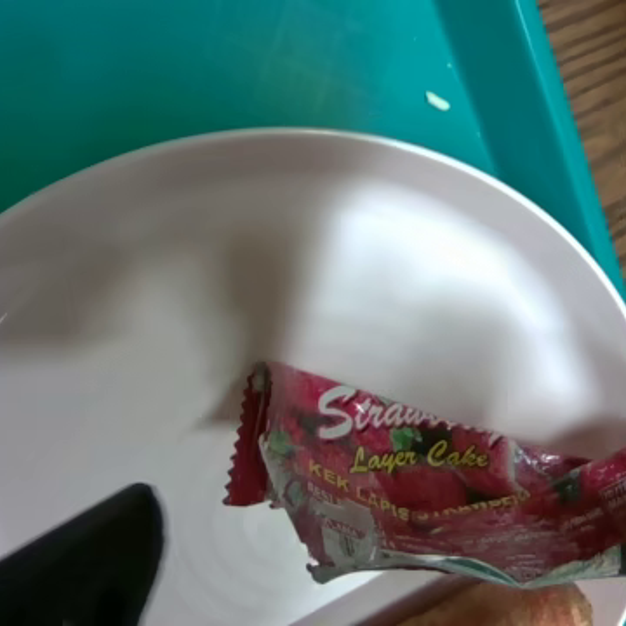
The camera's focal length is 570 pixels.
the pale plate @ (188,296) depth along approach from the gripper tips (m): 0.045
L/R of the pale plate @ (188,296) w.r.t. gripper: left
